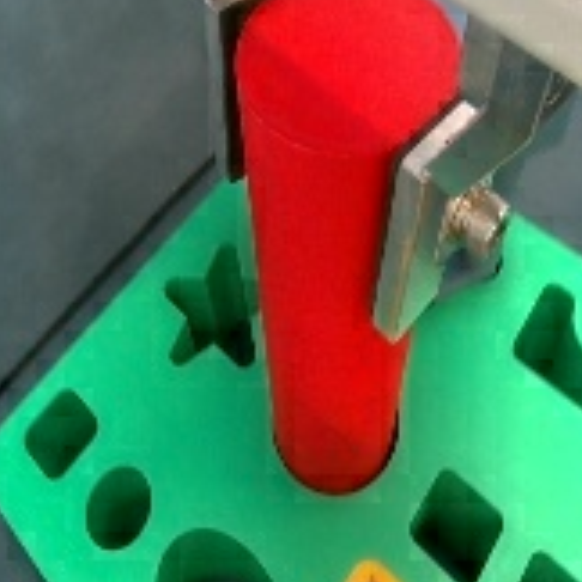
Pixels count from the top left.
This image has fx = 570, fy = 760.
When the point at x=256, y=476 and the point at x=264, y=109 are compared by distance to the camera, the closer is the point at x=264, y=109.
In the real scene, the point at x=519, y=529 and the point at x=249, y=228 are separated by 15.9 cm, point to point.
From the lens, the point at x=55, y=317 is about 32.5 cm away.
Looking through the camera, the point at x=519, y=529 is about 20.4 cm away.
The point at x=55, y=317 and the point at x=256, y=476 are 16.7 cm apart.
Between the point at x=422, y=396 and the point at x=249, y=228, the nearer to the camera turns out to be the point at x=422, y=396.
